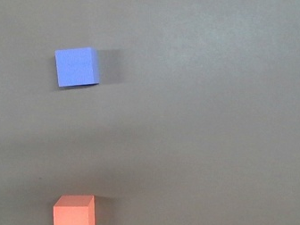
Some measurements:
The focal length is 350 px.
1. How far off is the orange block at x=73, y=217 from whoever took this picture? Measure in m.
about 0.591 meters
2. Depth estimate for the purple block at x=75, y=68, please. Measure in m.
about 0.561 meters
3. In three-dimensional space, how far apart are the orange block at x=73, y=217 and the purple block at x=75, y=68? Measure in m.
about 0.255 meters
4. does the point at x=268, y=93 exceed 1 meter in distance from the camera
no
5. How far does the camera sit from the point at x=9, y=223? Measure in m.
about 0.657 meters
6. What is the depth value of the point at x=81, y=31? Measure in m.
about 0.614 meters
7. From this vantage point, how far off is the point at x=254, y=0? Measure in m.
about 0.604 meters
